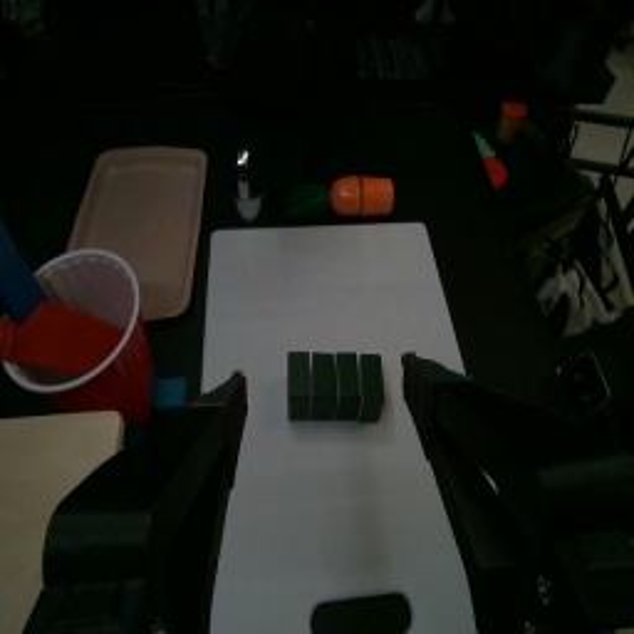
How far is the spot at pixel (x=340, y=390) away from the spot at pixel (x=563, y=152)? [centimeters] Answer in JSON.
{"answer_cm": 86.6}
Could you tell me how far apart the spot at pixel (x=196, y=132) and the spot at pixel (x=417, y=518) really are? [centimeters] Answer in JSON.
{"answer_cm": 48.7}
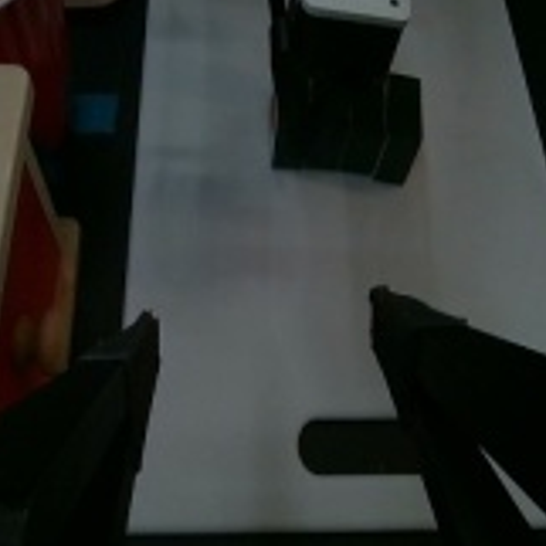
How far is the spot at pixel (x=445, y=120) away from the spot at pixel (x=320, y=395)? [centimeters] Answer in JSON.
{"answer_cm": 17.6}
Could you tell me how far apart the spot at pixel (x=154, y=235) and the spot at pixel (x=327, y=459) really are? [centimeters] Answer in JSON.
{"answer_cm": 13.7}
